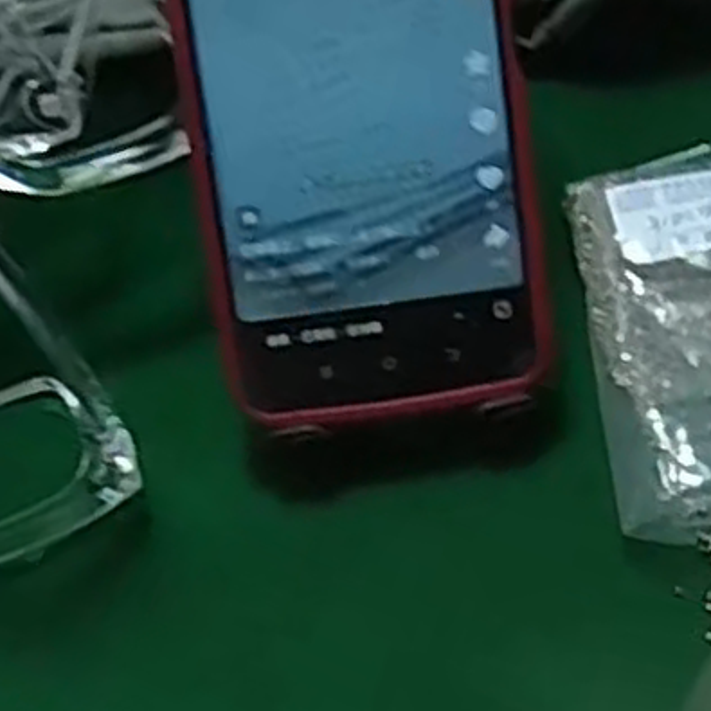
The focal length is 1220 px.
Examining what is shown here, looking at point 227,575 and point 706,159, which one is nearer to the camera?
point 227,575

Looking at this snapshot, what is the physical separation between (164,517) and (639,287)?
0.137 m

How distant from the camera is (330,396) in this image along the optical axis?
0.988 ft

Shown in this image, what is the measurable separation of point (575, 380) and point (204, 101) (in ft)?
0.381

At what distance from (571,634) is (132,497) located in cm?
11.4

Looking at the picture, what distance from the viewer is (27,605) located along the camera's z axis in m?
0.304

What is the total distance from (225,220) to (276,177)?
1.6cm

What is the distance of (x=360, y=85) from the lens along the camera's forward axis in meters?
0.291

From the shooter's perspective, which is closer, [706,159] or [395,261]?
[395,261]

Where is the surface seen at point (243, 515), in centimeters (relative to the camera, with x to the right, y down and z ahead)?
(-2.8, 4.1, 31.4)

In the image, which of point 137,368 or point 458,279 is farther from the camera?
point 137,368

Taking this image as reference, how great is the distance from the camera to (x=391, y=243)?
29.6cm

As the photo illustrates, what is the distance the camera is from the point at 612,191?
33.3 centimetres

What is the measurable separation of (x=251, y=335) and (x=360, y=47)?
0.074 meters

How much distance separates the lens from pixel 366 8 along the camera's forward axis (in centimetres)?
28.7

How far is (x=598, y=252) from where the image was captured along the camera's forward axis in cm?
32.6

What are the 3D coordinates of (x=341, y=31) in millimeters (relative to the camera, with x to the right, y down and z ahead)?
(-3, -77, 288)

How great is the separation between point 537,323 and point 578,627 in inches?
2.91

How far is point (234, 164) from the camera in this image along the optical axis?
29.1cm

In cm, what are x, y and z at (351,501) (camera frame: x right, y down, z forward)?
(-0.1, 3.7, 31.4)

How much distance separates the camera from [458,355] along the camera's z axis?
30.0cm
